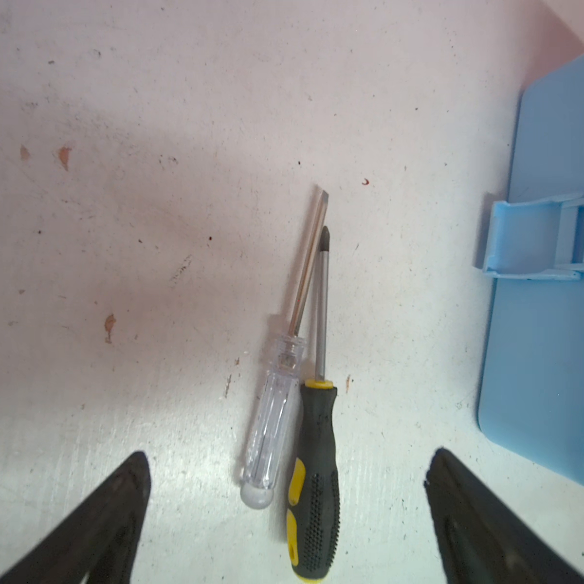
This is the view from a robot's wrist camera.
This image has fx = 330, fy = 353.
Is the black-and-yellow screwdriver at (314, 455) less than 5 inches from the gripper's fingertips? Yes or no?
Yes.

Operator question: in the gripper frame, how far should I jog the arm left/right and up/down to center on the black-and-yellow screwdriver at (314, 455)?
Right by 0.6 inches and down by 1.9 inches.

